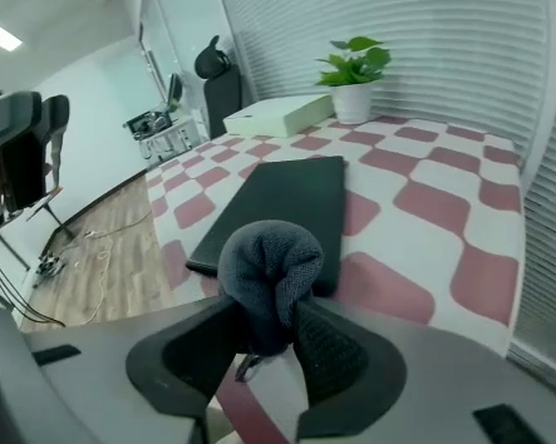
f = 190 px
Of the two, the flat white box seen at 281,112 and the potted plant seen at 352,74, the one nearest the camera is the potted plant.
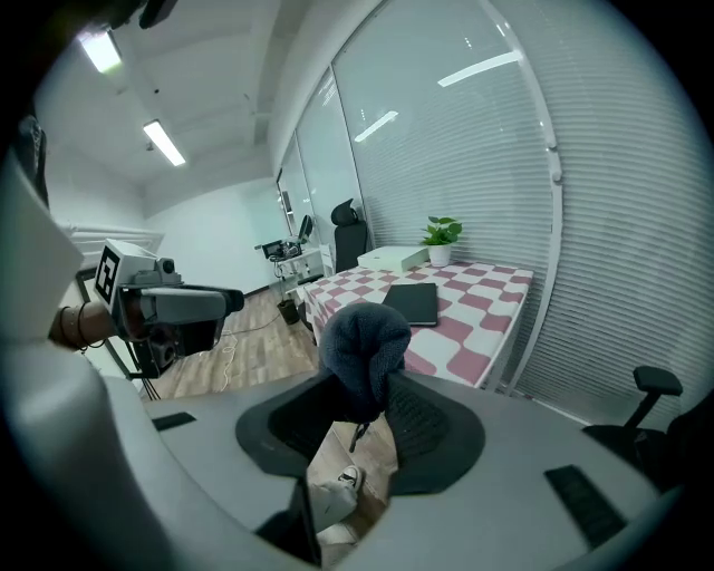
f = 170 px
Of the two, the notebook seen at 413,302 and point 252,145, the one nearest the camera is the notebook seen at 413,302.
